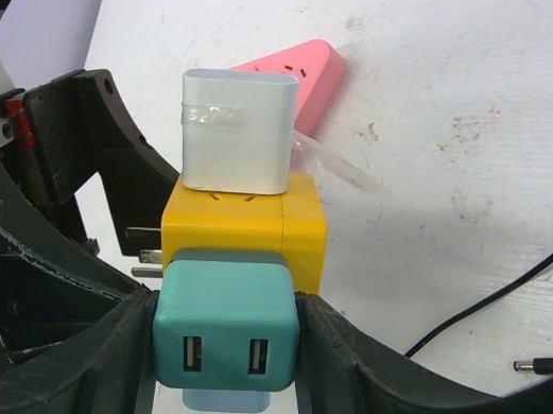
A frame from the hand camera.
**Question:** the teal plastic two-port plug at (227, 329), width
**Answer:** Around 3.8 cm.

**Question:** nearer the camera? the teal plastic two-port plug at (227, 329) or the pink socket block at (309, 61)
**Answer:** The teal plastic two-port plug.

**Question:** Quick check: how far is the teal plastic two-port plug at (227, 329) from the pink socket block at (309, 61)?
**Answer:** Around 27.2 cm.

